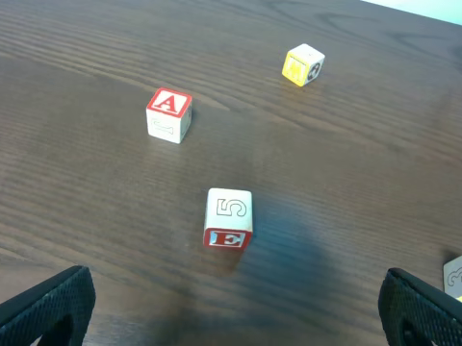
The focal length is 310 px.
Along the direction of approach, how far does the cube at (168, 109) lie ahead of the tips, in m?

The cube at (168, 109): 0.177 m.

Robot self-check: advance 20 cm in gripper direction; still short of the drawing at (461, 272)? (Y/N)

N

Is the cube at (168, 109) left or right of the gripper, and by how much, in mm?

52 mm to the left, approximately.

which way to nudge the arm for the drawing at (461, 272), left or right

Right, I think.

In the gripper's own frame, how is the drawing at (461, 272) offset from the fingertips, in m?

Move 0.159 m to the right, 0.085 m down and 0.093 m forward.

